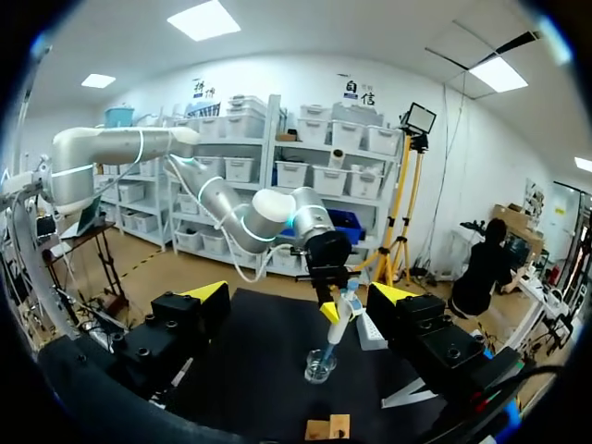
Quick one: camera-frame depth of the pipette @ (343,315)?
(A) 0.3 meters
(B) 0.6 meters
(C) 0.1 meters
A
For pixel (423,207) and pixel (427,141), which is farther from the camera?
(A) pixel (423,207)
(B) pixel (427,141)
A
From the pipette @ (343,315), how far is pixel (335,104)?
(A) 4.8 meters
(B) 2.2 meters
B
